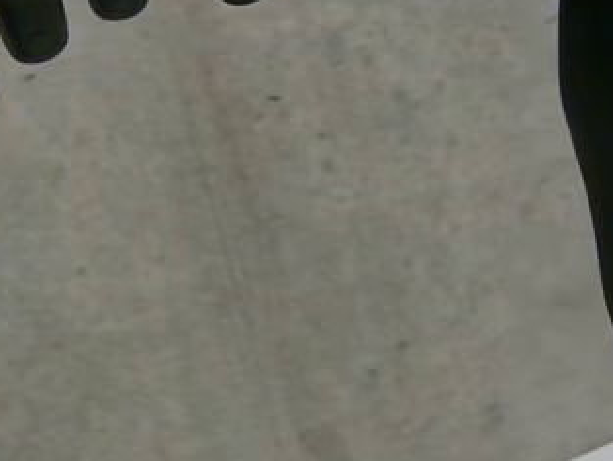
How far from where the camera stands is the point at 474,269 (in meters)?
0.779

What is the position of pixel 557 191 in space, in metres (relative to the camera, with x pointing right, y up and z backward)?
(0.260, 0.040, -0.822)

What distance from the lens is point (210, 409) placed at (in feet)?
2.209

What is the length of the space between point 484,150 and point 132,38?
0.364 m

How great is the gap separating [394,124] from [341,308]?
0.189 metres

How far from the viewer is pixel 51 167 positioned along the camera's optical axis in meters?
0.649

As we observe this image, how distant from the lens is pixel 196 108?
69.9 cm

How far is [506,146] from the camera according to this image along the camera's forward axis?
0.806 meters

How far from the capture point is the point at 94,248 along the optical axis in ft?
2.146

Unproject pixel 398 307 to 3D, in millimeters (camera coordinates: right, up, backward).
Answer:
(88, -75, -746)

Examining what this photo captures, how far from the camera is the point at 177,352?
0.669m

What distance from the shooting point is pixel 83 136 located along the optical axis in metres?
0.661

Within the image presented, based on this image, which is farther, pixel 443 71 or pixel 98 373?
pixel 443 71

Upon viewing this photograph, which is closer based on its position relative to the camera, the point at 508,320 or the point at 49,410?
the point at 49,410

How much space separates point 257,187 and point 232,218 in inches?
1.51

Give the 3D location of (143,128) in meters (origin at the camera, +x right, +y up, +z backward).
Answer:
(-0.144, 0.090, -0.681)

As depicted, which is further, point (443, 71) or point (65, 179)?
point (443, 71)

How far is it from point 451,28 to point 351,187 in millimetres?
200

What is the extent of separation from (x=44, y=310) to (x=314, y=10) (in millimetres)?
376

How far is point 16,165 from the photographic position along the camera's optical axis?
0.640 m

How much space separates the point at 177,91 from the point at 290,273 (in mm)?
195
